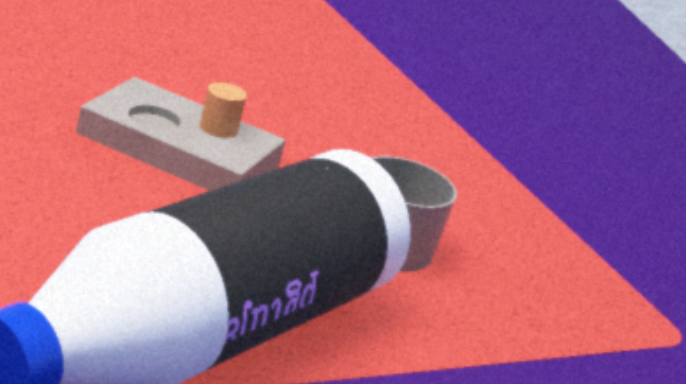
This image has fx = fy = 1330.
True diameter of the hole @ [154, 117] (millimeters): 24
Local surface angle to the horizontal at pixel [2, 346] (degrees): 90
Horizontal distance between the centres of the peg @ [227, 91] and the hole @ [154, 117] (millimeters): 30
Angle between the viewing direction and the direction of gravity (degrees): 63
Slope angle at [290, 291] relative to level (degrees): 75
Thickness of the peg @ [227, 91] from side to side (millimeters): 18
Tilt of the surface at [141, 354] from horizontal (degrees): 86
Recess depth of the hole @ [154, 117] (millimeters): 4
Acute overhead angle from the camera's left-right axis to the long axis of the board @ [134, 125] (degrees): 22
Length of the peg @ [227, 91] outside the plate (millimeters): 19
